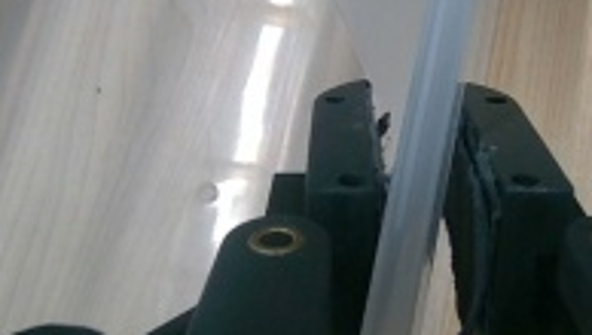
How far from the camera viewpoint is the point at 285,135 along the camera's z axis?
189mm

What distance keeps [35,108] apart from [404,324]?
169mm

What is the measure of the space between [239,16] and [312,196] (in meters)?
0.133

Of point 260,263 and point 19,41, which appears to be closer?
point 260,263

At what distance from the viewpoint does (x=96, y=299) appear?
191 mm

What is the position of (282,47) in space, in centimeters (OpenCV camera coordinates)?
(-0.4, -3.6, 19.7)

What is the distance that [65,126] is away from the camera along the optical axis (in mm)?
210

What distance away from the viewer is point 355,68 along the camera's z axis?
189mm

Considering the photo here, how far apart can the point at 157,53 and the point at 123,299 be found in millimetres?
75

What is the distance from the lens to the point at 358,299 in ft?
0.272

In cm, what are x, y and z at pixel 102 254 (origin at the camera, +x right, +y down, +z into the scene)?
(-5.4, 2.5, 19.4)

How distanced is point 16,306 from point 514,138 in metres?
0.160

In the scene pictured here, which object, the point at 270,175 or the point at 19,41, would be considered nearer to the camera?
the point at 270,175

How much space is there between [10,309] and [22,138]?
0.170 ft

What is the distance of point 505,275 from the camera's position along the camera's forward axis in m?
0.078

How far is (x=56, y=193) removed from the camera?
204mm

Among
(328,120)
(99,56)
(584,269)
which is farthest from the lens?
(99,56)

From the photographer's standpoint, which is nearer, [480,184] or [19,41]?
[480,184]

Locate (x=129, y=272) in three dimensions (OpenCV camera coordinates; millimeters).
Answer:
(-46, 29, 190)

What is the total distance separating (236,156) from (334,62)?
0.128 ft

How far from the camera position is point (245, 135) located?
0.630ft

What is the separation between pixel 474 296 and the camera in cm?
8.1

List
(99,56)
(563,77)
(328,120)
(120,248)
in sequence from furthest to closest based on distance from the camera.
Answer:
(99,56) → (120,248) → (563,77) → (328,120)
